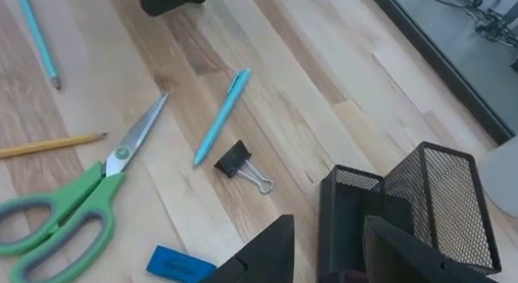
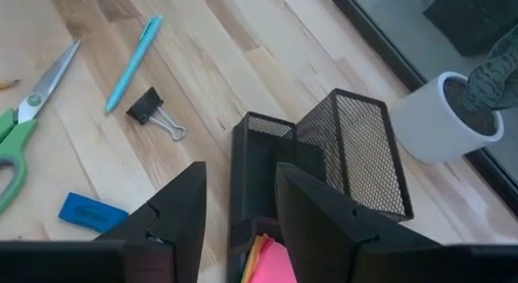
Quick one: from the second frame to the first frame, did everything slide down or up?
down
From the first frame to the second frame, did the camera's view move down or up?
down
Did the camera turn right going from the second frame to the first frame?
no
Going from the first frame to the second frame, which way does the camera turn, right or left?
right
